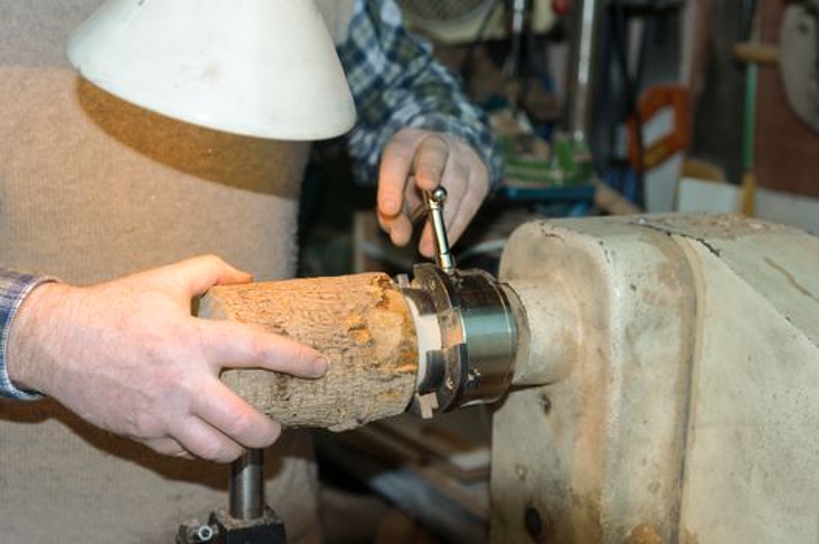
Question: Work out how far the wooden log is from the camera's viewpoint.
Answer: 86 centimeters

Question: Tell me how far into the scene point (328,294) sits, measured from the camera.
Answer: 88 centimeters

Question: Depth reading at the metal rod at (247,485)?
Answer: 93 centimeters

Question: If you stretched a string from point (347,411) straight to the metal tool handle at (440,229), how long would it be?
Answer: 16 centimeters

